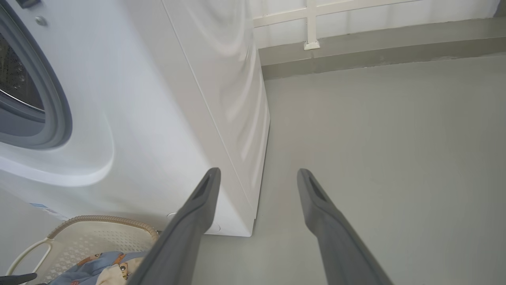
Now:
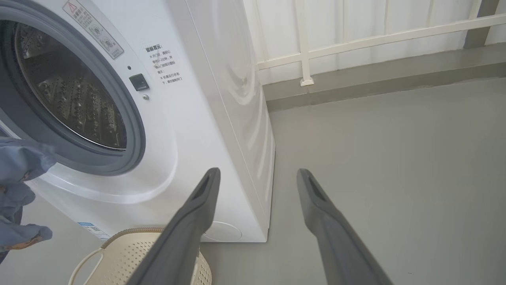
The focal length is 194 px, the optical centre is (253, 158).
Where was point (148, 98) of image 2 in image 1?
[44, 22]
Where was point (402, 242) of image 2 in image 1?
[417, 245]
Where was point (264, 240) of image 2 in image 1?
[248, 234]
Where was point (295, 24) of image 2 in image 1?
out of view
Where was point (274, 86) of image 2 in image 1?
[272, 49]
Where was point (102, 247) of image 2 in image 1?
[48, 237]
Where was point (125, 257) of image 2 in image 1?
[80, 248]
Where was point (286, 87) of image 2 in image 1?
[286, 51]
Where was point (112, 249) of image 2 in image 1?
[62, 238]
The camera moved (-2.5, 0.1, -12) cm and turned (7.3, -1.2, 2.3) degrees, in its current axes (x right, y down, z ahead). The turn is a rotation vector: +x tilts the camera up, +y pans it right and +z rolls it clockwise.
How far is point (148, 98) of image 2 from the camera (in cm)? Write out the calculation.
Same point in image 1: (44, 22)
Lens distortion: too large to triangulate
Estimated depth ≈ 30.2 cm
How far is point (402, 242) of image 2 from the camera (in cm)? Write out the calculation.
Same point in image 1: (417, 245)
Lens distortion: too large to triangulate
Estimated depth ≈ 45.6 cm
